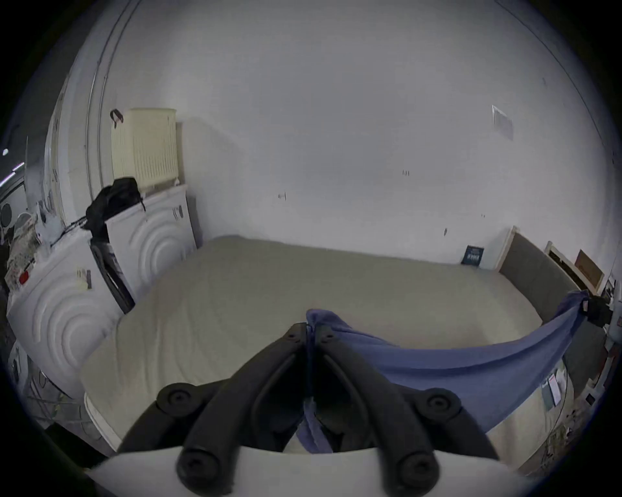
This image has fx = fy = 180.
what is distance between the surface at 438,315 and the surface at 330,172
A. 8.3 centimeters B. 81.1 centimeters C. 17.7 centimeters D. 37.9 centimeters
B
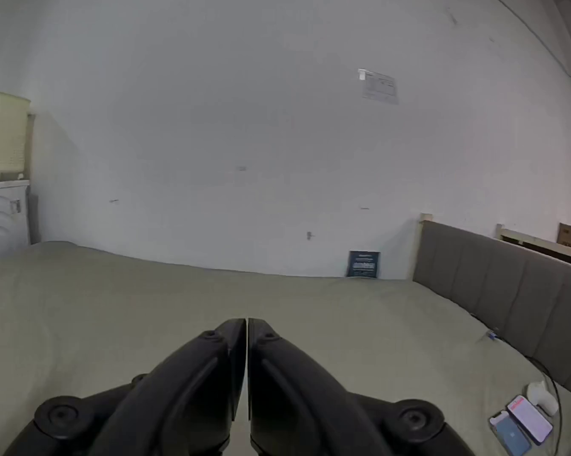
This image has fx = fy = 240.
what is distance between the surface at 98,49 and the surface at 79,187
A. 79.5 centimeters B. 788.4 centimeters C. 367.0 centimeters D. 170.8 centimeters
A
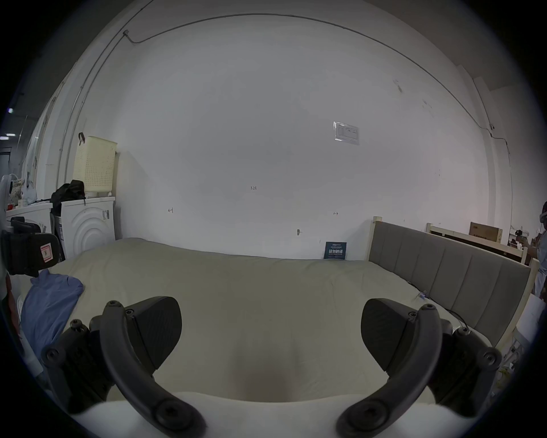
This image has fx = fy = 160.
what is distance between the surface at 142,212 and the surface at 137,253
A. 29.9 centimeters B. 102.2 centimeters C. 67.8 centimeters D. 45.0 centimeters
D
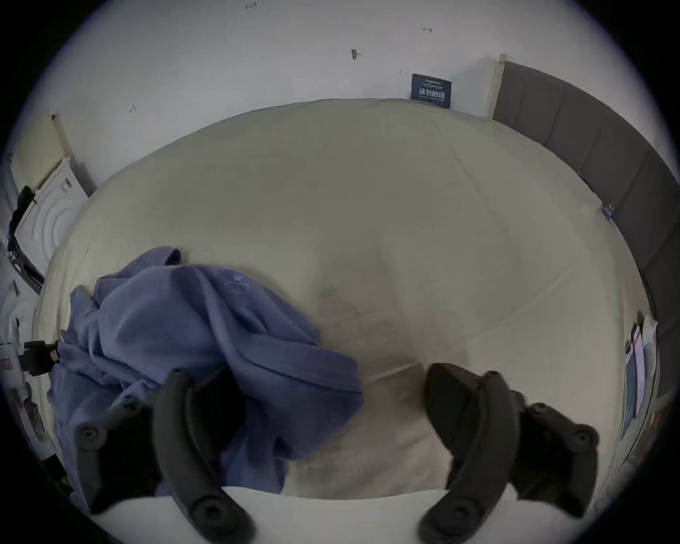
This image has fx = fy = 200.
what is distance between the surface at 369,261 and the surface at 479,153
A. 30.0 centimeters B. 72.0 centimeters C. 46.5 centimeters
A
